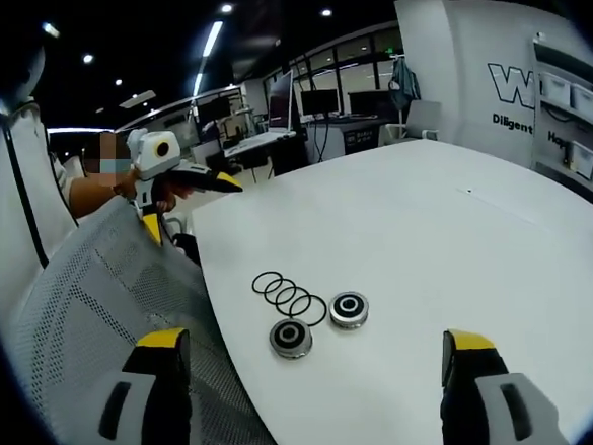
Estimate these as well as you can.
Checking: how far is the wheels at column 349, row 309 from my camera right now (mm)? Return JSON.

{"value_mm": 199}

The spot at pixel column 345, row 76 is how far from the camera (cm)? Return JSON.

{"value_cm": 340}

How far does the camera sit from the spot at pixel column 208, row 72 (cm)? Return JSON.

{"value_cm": 359}

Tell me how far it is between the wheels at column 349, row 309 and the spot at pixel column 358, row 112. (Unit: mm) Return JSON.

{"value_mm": 3602}

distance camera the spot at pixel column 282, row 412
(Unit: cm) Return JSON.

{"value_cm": 13}

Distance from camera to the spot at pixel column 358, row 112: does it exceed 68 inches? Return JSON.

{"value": true}

